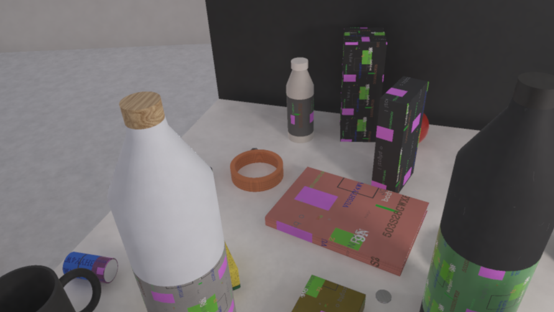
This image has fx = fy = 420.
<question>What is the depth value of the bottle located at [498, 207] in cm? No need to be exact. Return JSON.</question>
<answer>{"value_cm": 33}</answer>
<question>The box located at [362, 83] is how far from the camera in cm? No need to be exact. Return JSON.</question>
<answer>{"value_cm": 75}</answer>
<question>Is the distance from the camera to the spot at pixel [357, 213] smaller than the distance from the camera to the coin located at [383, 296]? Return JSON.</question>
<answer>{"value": false}</answer>
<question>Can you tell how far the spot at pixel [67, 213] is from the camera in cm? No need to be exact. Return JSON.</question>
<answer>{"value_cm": 186}</answer>
